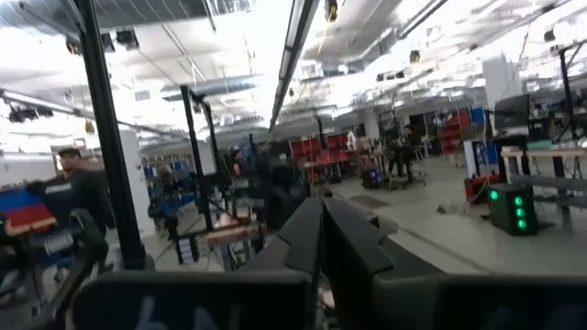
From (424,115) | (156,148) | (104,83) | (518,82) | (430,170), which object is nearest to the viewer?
(104,83)

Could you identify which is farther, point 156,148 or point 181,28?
point 156,148

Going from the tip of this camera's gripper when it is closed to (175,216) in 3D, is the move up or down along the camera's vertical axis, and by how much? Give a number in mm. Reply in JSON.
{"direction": "down", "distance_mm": 362}

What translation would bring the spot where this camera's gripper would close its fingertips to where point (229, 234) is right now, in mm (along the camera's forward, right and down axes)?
(1819, -419, 448)

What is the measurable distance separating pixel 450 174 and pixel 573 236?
3.740m

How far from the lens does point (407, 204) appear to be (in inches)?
201.22

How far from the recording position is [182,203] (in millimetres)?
2228

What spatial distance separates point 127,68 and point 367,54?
3822 mm

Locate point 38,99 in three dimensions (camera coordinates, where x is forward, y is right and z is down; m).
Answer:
(3.872, -3.359, -0.832)

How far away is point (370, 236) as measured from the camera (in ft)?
0.248

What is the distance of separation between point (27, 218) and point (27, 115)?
7.434ft

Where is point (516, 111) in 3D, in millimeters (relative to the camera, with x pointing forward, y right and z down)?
(3868, 2958, -675)

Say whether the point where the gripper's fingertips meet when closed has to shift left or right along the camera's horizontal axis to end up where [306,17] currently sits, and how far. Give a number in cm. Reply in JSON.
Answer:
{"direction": "right", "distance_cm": 10.2}

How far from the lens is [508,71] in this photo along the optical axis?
441.9cm

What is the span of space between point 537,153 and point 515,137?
685mm

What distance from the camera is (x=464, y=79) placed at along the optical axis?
550.6cm

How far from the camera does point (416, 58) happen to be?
5149 mm

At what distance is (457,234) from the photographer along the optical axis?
3435 millimetres

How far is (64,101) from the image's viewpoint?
4062 mm

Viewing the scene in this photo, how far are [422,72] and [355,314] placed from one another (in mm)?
6244

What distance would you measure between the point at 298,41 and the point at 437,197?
388.9cm

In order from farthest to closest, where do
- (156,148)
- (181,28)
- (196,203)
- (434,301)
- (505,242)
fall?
(156,148) → (181,28) → (505,242) → (196,203) → (434,301)

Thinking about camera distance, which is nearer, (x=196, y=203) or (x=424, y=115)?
(x=196, y=203)

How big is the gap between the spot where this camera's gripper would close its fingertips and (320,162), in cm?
585.8

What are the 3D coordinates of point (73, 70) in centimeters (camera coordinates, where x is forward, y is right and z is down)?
(351.3, -261.9, -110.7)

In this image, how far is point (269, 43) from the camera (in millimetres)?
4017

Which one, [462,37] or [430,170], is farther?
[430,170]
